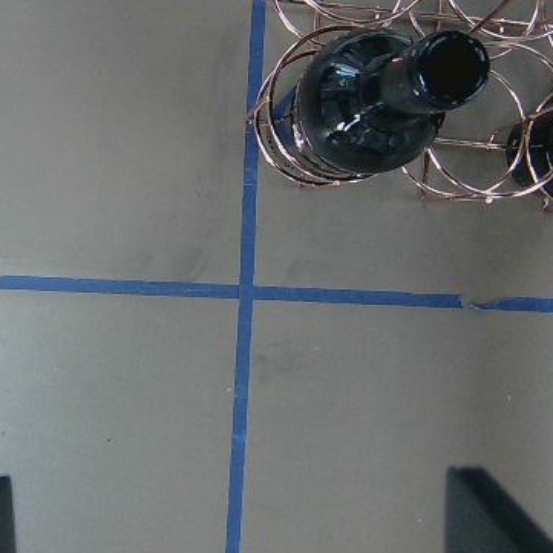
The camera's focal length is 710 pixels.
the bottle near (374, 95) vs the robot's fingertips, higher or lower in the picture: Higher.
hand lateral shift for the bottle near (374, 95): Right 7.5 cm.
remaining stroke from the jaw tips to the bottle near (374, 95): 15.5 cm.
